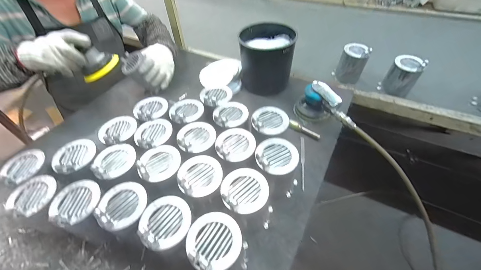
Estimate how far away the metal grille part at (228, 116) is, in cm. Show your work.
Edge pixels: (212, 115), (248, 115)
Physical size: about 9.1 cm
Apparent size = 248 - 212 = 36 px
Focal length: about 220 px
Depth = focal length * physical size / apparent size = 220 * 9.1 / 36 = 55.6 cm
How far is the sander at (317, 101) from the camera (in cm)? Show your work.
Edge pixels: (330, 87), (301, 118)
Physical size: about 12.8 cm
Apparent size = sqrt((330 - 301)^2 + (118 - 87)^2) = 42 px
Depth = focal length * physical size / apparent size = 220 * 12.8 / 42 = 67.0 cm
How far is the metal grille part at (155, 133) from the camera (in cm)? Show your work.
Edge pixels: (133, 139), (172, 129)
Physical size: about 9.4 cm
Apparent size = sqrt((172 - 133)^2 + (139 - 129)^2) = 40 px
Depth = focal length * physical size / apparent size = 220 * 9.4 / 40 = 51.7 cm
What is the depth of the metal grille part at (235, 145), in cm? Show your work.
Edge pixels: (214, 145), (256, 145)
Physical size: about 9.1 cm
Apparent size = 256 - 214 = 42 px
Depth = focal length * physical size / apparent size = 220 * 9.1 / 42 = 47.7 cm
